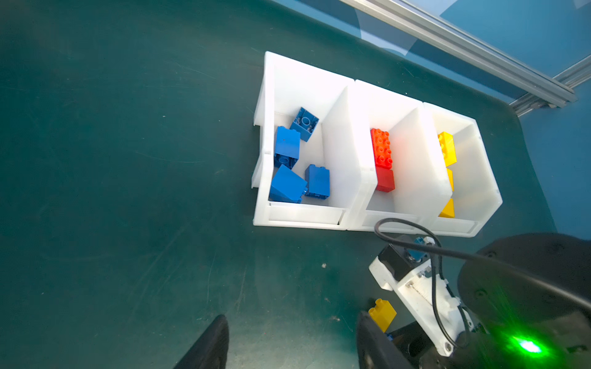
A person stands opposite the camera, facing it. Is 'reach left from the yellow brick at <450, 214>' the right advice for getting the blue brick at <317, 174>?
No.

Knock the blue brick at <317, 174> into the yellow brick at <450, 214>: which way does the yellow brick at <450, 214> go on camera, right or left?
Right.

